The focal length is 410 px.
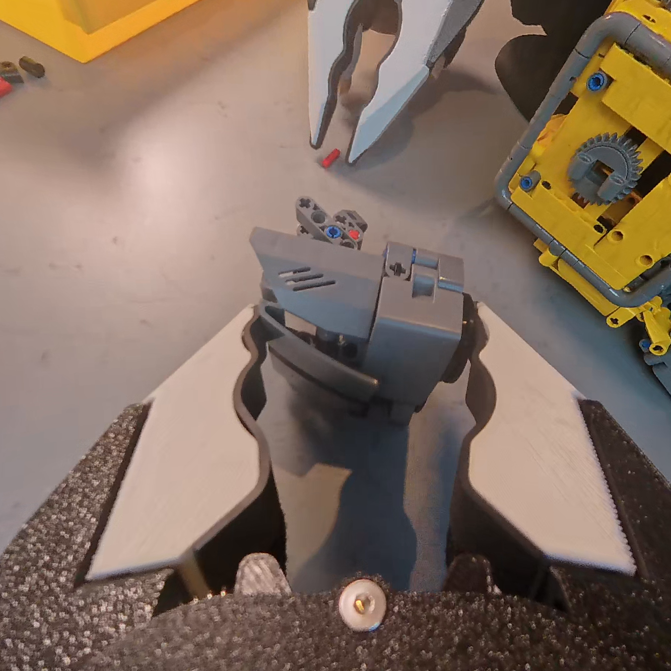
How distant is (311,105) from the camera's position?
23.8 cm

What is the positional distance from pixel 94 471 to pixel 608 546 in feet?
0.29

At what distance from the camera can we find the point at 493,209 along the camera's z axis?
0.26 metres

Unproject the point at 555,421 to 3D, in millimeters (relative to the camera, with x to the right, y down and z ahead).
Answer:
(47, 19, 81)

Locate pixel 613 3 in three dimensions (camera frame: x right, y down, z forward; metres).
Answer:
(0.110, -0.130, 0.153)

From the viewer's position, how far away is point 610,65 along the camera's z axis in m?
0.14

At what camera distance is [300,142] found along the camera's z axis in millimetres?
258

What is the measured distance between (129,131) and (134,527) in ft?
0.77

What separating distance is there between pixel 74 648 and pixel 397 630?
0.134ft

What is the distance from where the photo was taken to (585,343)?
0.22m

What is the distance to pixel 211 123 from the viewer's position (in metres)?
0.25

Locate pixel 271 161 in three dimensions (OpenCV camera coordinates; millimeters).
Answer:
(-35, -101, 247)

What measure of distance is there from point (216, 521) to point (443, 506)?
126mm

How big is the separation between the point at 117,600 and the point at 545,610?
57 millimetres

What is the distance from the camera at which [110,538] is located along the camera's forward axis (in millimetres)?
66

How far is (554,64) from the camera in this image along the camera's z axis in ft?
1.08

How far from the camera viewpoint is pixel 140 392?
17.2 cm
